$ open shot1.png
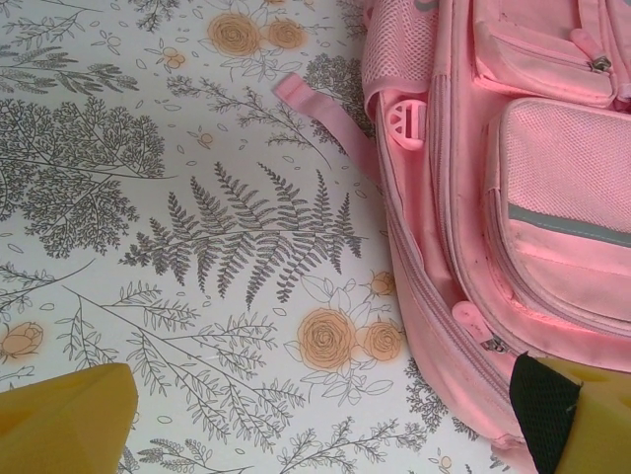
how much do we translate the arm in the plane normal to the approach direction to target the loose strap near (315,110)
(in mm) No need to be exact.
5mm left, then 31mm up
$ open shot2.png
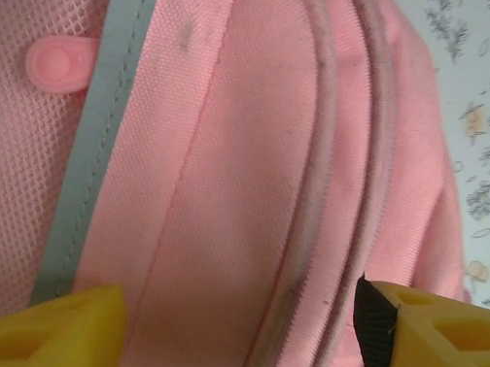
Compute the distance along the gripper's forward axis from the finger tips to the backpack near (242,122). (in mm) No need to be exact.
~19mm
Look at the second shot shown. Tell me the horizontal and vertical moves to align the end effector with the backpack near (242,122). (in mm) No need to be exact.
0mm left, then 40mm up
